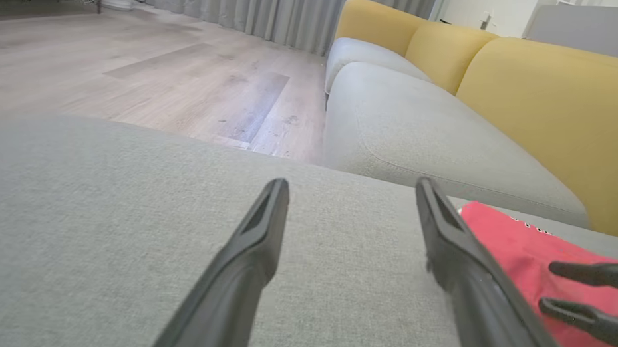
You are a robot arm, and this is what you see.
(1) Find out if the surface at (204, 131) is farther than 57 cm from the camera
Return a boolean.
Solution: true
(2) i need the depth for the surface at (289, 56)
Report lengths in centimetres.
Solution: 295.7
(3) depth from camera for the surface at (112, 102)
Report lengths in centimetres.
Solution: 128.5
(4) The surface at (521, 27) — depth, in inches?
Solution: 63.0
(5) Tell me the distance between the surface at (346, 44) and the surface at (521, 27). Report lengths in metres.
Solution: 1.038
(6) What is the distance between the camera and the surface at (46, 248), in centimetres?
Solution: 22.0
